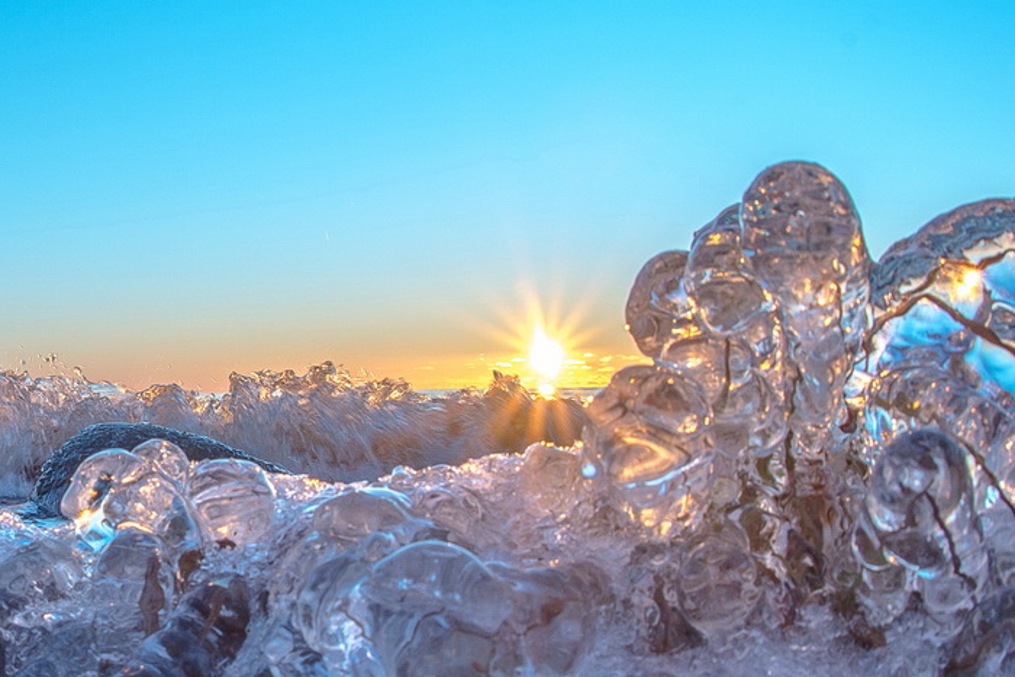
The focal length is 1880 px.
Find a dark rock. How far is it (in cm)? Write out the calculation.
Location: (123, 441)
Edges: (35, 479), (284, 468)
Apparent span = sqrt((284 - 35)^2 + (479 - 468)^2) = 249 px
Actual span: about 33.0 cm
Distance = focal length * actual span / apparent span = 1880 * 33.0 / 249 = 249.2 cm
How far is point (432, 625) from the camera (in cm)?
102.8
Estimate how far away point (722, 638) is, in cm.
104.9
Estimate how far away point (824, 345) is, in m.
1.089
